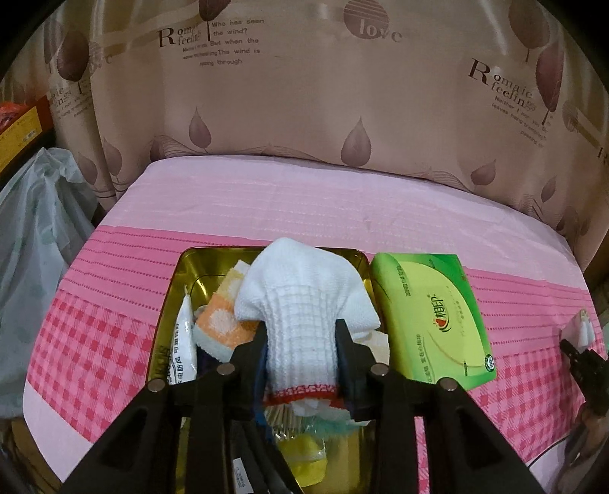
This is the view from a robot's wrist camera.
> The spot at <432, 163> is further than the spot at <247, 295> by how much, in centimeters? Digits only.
24.1
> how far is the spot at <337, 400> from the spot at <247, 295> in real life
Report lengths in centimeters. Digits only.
6.9
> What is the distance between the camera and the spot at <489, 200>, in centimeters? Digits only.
38.8
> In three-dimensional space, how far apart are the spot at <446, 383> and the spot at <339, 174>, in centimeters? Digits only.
37.4
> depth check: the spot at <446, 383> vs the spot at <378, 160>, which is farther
spot at <378, 160>
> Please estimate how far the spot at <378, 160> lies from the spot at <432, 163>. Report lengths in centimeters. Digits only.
11.0
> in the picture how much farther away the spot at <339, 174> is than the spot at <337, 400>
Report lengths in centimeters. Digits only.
29.5
